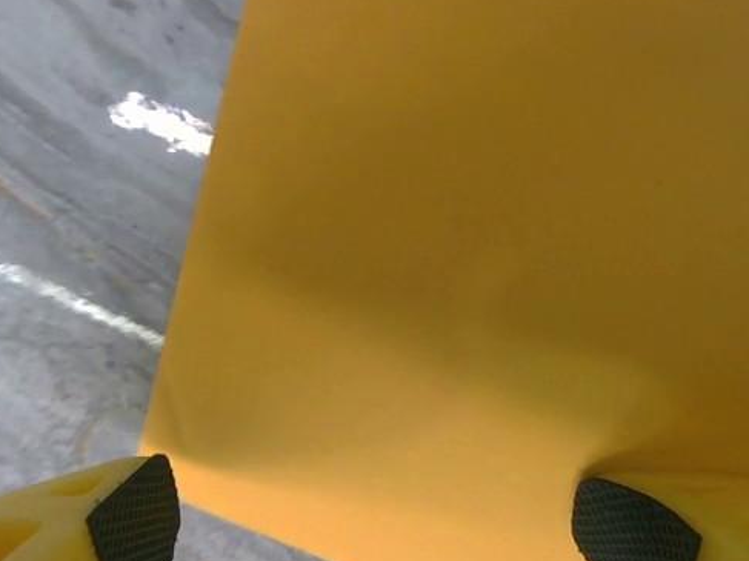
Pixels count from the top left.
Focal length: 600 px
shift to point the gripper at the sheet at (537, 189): Right by 0.016 m, up by 0.049 m
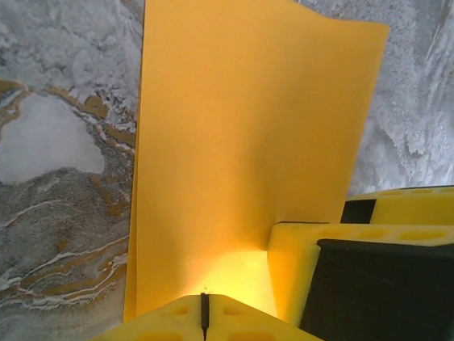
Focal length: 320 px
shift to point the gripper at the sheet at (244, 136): Right by 0.012 m, up by 0.045 m
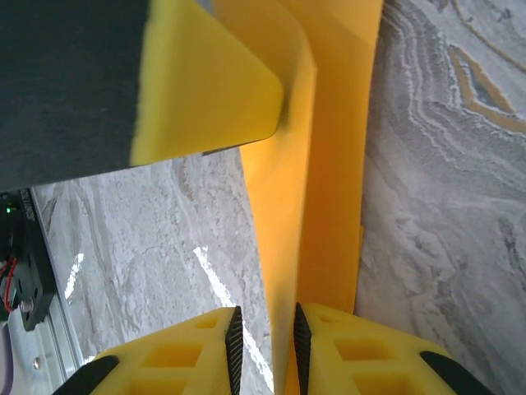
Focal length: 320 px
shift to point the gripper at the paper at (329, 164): Right by 0.018 m, up by 0.040 m
